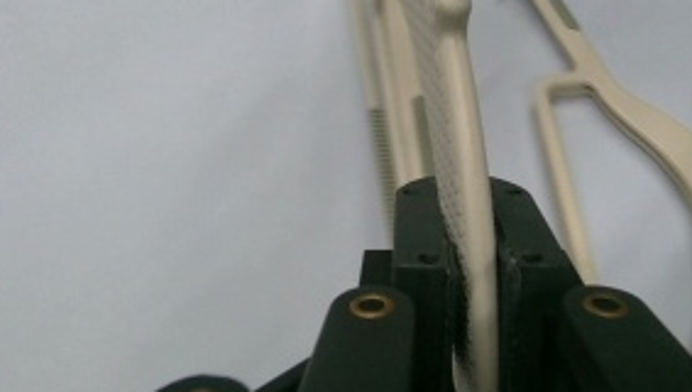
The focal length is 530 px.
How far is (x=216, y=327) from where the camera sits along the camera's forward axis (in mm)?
201

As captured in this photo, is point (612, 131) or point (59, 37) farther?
point (59, 37)

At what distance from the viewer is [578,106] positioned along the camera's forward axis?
0.218 m

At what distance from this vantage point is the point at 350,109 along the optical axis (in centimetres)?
23.6

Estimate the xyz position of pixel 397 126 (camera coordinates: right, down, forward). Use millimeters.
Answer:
(22, -30, 226)

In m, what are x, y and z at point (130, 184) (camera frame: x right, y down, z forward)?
(-0.091, -0.005, 0.235)

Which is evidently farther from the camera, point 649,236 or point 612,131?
point 612,131

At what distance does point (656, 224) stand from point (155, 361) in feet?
0.633

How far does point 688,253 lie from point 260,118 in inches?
7.19

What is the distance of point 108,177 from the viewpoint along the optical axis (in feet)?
0.783

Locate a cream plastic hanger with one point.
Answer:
[460,118]

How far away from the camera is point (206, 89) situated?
252 mm

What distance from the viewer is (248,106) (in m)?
0.244

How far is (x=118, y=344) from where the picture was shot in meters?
0.204

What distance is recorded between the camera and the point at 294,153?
0.753 feet

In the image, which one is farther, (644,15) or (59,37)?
(59,37)

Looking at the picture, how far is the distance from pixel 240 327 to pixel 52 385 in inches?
2.73
